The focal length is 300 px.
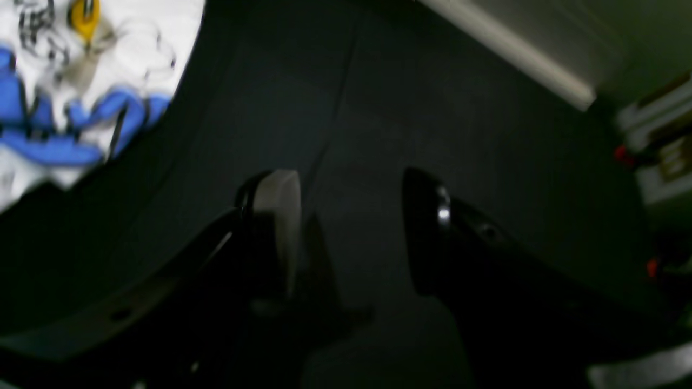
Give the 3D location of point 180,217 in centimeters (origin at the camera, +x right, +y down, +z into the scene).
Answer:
(-11.7, 1.6, 20.8)

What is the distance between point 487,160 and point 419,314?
24.7cm

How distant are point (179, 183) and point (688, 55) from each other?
2.890 ft

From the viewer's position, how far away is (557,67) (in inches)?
25.58

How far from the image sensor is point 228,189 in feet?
0.753

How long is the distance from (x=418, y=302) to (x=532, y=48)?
2.106 feet

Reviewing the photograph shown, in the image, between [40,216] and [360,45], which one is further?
[360,45]

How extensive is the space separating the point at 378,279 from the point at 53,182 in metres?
0.240

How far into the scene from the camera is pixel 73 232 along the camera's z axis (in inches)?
7.03

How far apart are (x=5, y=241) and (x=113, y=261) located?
0.054 metres

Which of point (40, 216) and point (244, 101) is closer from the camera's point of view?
point (40, 216)

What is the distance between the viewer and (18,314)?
0.156 metres

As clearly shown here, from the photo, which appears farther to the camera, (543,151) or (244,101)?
(543,151)

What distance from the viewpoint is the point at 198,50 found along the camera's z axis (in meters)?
0.263

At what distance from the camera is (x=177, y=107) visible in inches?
9.26

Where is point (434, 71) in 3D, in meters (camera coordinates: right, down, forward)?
(0.127, -0.179, 0.427)

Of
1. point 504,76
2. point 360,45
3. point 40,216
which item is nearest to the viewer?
point 40,216

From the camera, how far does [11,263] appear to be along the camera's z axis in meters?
0.162

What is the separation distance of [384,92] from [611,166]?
527 millimetres

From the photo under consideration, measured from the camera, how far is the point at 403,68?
0.395 meters

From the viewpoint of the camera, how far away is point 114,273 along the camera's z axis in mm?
180

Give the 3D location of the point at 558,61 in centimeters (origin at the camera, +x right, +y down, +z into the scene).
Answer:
(46.3, -29.2, 64.2)

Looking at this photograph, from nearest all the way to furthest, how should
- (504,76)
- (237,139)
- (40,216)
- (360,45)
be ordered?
(40,216)
(237,139)
(360,45)
(504,76)
